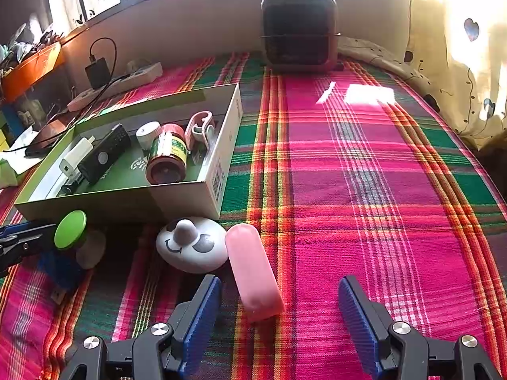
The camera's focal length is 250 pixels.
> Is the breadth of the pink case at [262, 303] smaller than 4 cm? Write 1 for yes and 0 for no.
1
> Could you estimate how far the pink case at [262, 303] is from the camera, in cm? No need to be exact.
The camera is 10 cm from the pink case at [262, 303].
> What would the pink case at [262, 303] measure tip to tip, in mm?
Somewhere around 49 mm.
